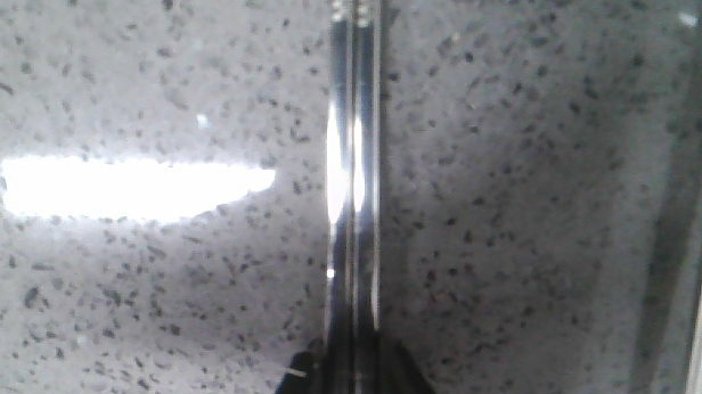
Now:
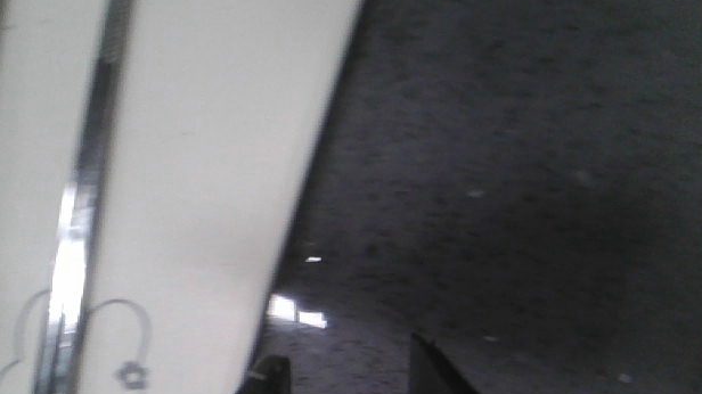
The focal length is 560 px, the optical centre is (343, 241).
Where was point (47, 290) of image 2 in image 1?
out of view
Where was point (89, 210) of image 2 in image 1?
out of view
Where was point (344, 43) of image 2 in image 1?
out of view
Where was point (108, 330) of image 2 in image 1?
out of view
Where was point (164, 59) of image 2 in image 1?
out of view
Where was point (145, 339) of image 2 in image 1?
out of view
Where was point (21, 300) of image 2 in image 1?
out of view
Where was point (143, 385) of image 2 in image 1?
out of view
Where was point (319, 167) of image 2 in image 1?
out of view
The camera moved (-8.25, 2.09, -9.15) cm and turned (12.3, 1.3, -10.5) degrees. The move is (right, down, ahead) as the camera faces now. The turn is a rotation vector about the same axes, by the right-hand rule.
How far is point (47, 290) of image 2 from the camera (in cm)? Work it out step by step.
Match in image 1: out of view, so can't triangulate
Estimated depth ~ 20.6 cm
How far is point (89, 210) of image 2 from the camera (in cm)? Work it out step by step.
Match in image 1: out of view, so can't triangulate
Estimated depth ~ 20.2 cm
